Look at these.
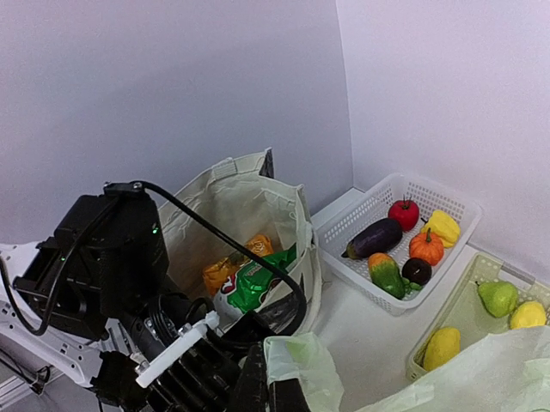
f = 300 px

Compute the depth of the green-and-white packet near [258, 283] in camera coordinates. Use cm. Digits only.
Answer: 36.0
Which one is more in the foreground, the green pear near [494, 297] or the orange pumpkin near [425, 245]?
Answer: green pear
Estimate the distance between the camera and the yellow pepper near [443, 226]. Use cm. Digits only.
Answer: 59.4
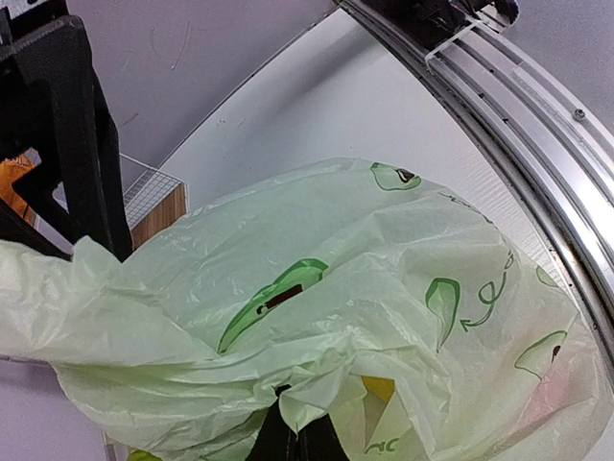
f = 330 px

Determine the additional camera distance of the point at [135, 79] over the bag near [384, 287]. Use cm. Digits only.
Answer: 39.1
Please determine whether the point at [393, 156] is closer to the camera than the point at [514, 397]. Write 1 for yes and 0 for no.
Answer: 0
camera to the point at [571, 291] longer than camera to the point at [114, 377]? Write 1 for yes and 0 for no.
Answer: 1
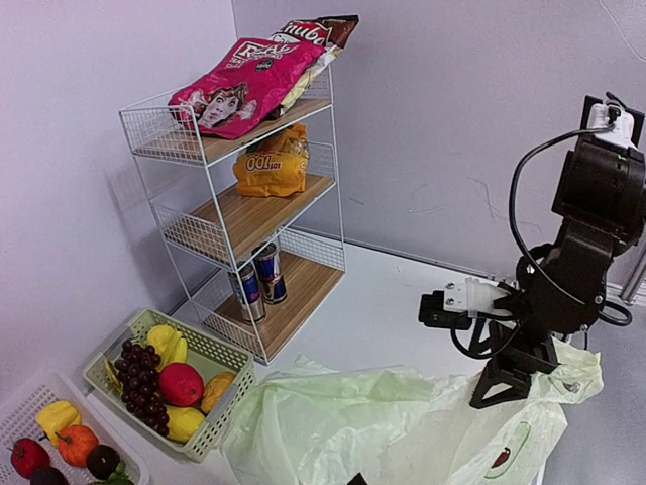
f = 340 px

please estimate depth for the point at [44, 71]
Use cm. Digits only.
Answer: 40.5
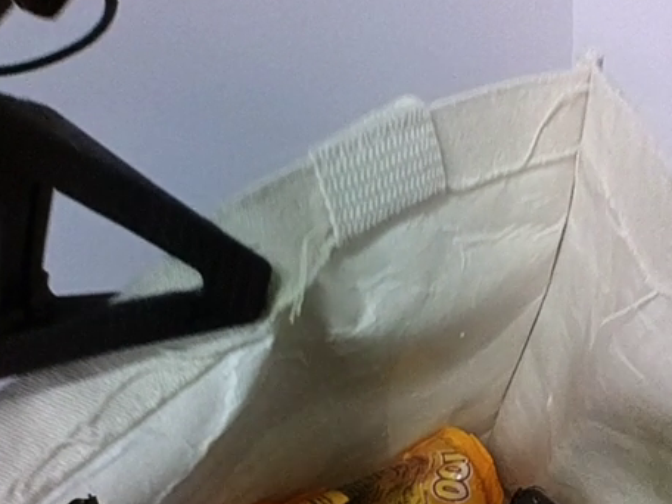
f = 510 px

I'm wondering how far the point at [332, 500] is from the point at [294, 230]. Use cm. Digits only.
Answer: 13.9
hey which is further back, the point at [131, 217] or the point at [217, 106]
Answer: point at [217, 106]
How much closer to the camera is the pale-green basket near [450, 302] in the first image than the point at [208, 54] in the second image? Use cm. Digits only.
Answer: 7.0
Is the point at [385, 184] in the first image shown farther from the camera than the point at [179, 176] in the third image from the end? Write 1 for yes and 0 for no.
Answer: 1
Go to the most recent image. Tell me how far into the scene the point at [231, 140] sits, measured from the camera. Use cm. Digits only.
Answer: 37.9
